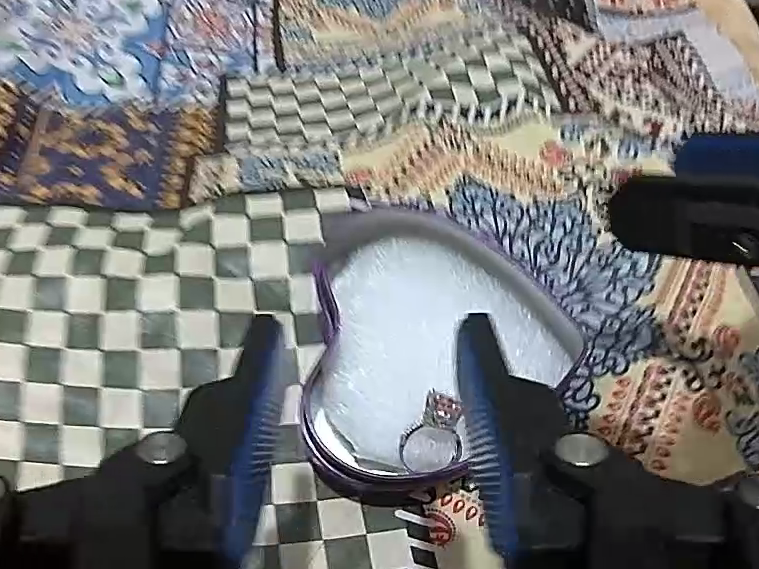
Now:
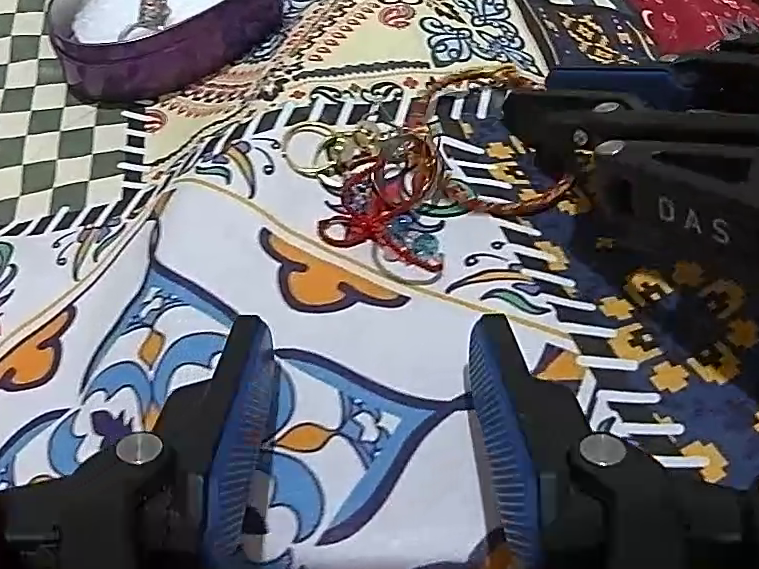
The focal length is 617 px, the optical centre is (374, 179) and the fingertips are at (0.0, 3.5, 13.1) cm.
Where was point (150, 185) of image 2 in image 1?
out of view
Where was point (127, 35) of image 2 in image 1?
[408, 445]
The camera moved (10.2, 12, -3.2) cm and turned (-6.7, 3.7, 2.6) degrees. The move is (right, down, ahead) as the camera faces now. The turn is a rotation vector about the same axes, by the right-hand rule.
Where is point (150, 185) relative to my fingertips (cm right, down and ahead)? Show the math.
Same point in image 1: out of view, so can't triangulate
Estimated depth ≈ 20.4 cm
Right of the camera ≈ -7.8 cm
Down from the camera ≈ 0.2 cm
Offset = (right, down, depth) − fingertips = (-7.8, 0.2, 20.4) − (0.0, 3.5, 13.1) = (-7.8, -3.3, 7.3) cm
Between the fingers? no
